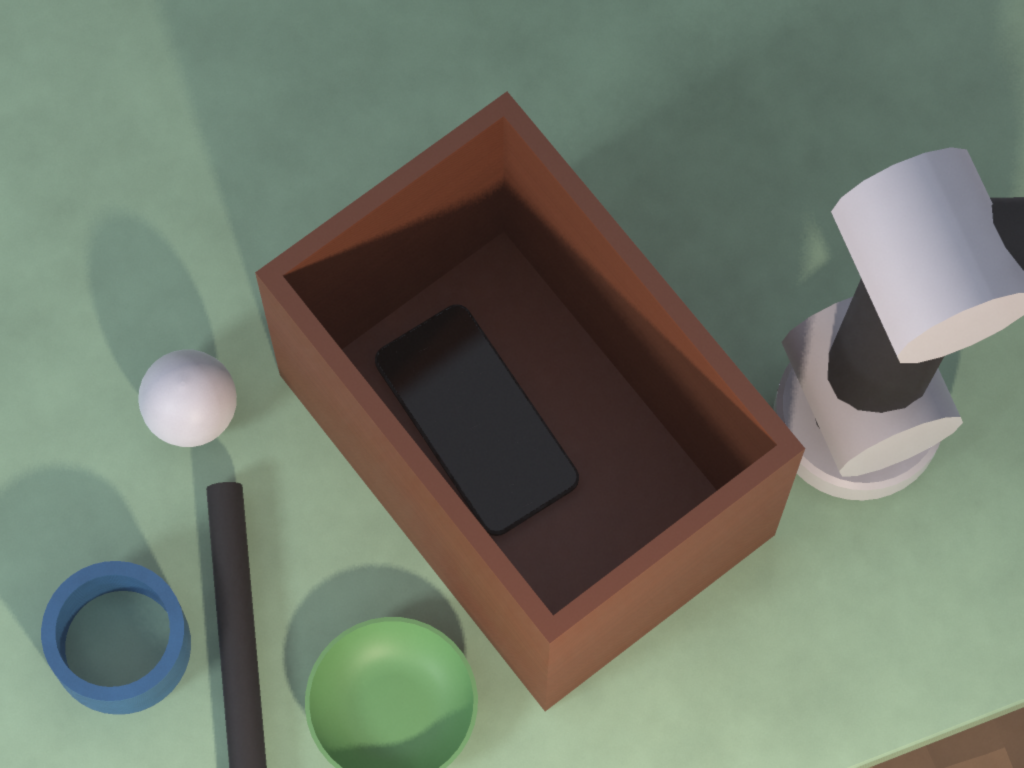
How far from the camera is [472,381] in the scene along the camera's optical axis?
210.4 centimetres

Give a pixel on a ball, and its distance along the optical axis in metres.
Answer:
(187, 398), 2.043 metres

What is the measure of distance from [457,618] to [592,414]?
6.74 inches

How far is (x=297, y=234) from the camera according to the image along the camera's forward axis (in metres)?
2.147

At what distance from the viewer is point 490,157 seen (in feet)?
6.523

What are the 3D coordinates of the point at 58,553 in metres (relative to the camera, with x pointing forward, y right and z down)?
(2.079, -0.310, 0.116)

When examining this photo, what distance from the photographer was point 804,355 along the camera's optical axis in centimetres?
200.5

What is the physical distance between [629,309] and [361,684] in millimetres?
316

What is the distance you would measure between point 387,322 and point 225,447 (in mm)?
143

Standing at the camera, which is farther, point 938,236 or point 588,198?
point 588,198

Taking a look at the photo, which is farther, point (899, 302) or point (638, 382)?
point (638, 382)

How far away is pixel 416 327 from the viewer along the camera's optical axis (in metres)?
2.116

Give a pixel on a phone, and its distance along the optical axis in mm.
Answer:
(476, 419), 2096 mm

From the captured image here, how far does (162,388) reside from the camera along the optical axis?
6.716 ft

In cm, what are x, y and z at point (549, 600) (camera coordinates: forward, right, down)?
(206.7, 2.5, 14.7)

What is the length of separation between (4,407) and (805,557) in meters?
0.563

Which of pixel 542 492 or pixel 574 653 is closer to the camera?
pixel 574 653

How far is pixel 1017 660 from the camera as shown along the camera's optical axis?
6.756 ft

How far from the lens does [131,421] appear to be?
6.911ft
